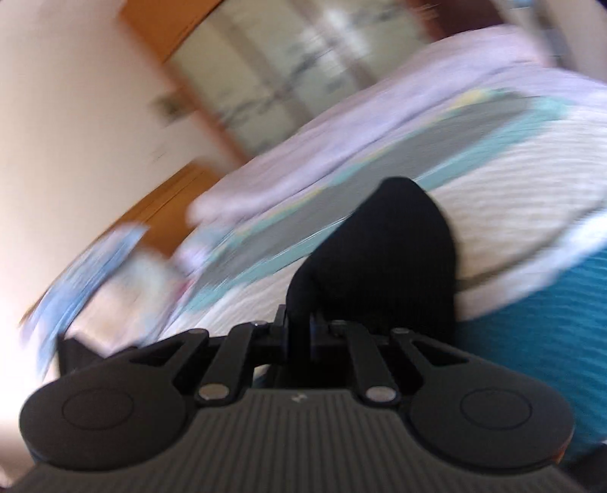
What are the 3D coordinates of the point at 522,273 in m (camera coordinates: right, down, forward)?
(0.258, 0.033, 0.248)

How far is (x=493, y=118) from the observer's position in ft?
1.82

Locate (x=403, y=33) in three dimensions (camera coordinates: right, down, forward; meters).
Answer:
(0.830, -1.653, 1.652)

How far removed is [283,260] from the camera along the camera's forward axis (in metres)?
0.77

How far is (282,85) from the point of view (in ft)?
7.13

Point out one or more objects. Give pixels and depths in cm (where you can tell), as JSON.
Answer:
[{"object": "pants", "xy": [387, 258]}, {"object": "bedspread", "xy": [512, 182], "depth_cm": 38.4}]

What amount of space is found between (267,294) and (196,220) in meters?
1.09

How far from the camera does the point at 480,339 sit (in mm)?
233

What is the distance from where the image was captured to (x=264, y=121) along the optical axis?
2.42 metres

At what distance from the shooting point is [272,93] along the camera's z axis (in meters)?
2.24

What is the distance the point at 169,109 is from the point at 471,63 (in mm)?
2306

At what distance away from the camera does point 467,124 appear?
63.2 centimetres

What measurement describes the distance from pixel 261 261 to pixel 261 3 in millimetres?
2226

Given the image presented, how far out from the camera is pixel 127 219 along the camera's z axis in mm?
1431

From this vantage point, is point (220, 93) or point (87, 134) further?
point (220, 93)

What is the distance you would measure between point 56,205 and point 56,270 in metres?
0.37

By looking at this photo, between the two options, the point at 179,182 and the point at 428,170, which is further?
the point at 179,182

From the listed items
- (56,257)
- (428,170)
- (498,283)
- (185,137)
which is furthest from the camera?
(185,137)
